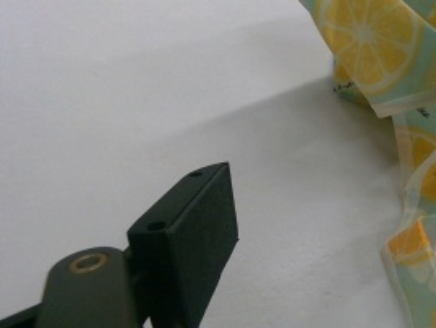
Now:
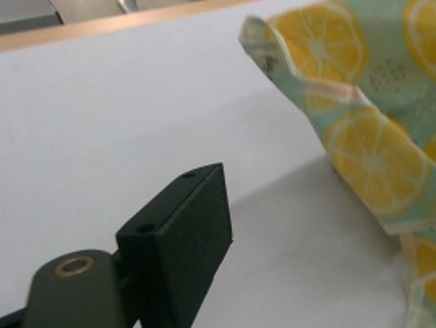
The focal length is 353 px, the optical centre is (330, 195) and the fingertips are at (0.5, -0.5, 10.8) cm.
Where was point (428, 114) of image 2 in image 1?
out of view
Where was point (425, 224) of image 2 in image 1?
[417, 101]
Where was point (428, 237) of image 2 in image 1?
[424, 130]
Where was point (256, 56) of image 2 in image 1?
out of view
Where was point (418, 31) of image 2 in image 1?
out of view
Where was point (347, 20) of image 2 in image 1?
out of view
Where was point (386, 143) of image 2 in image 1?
[377, 7]
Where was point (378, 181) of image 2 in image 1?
[368, 52]
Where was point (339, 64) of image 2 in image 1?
out of view
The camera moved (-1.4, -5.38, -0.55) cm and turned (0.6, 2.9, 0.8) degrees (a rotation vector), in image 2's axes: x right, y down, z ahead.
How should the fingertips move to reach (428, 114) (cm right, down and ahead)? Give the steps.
Match in image 1: out of view, so can't triangulate
Depth by eye ≈ 16.8 cm
Right of the camera = (x - centre x) × depth / focal length = (428 - 330) × 16.8 / 353 = 4.7 cm
Down from the camera = (y - centre y) × depth / focal length = (114 - 195) × 16.8 / 353 = -3.9 cm
From the fingertips = (right, down, depth) - fingertips = (4.7, -3.9, 16.8) - (0.5, -0.5, 10.8) = (4.2, -3.4, 6.0) cm
Between the fingers? no
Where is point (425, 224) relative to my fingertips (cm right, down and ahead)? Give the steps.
Match in image 1: (417, 101)
Lens distortion: small
With the camera's turn undone = (417, 101) rotated by (-0.6, -2.9, -0.8) degrees = (397, 105)
Disparity in y = 105 - 224 = -119 px
Pixels from centre = 105 - 195 = -90 px
Depth = (focal length × move down - pixels from centre × move ahead) / disparity = (353 × (-5.38) - (-90) × (-0.55)) / (-119) = (-1899.14 - 49.5) / (-119) = -1948.64 / (-119) = 16.4 cm
Right of the camera = (x - centre x) × depth / focal length = (425 - 330) × 16.4 / 353 = 4.4 cm
Down from the camera = (y - centre y) × depth / focal length = (224 - 195) × 16.4 / 353 = 1.3 cm
From the fingertips = (right, down, depth) - fingertips = (4.4, 1.3, 16.4) - (0.5, -0.5, 10.8) = (3.9, 1.8, 5.6) cm
Between the fingers? no
